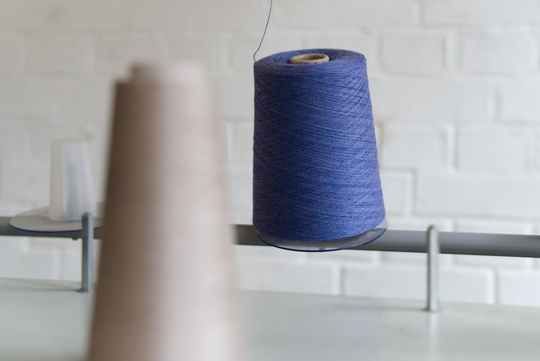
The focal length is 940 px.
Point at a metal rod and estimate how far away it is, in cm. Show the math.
Location: (432, 268)
Opposite edges: (432, 225), (432, 311)
Span in the image = 311 − 225 = 86 px
Physical span ≈ 8.7 cm
Distance from the camera = focal length × physical span ÷ span in the image = 940 × 8.7 ÷ 86 = 95.1 cm
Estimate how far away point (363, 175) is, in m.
0.952
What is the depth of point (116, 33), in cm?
147.3
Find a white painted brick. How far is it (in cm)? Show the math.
Location: (417, 283)
Opposite edges: (343, 280), (493, 288)
Span in the image = √((493 − 343)² + (288 − 280)²) = 150 px
Physical span ≈ 23.5 cm
Distance from the camera = focal length × physical span ÷ span in the image = 940 × 23.5 ÷ 150 = 147.3 cm
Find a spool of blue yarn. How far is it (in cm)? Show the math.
Location: (315, 152)
Opposite edges: (308, 50), (321, 249)
Span in the image = √((321 − 308)² + (249 − 50)²) = 199 px
Physical span ≈ 19.7 cm
Distance from the camera = focal length × physical span ÷ span in the image = 940 × 19.7 ÷ 199 = 93.1 cm
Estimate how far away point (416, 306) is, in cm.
96.6
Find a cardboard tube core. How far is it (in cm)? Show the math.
Location: (310, 58)
Opposite edges: (289, 60), (329, 58)
Span in the image = √((329 − 289)² + (60 − 58)²) = 40 px
Physical span ≈ 4.1 cm
Distance from the camera = focal length × physical span ÷ span in the image = 940 × 4.1 ÷ 40 = 96.3 cm
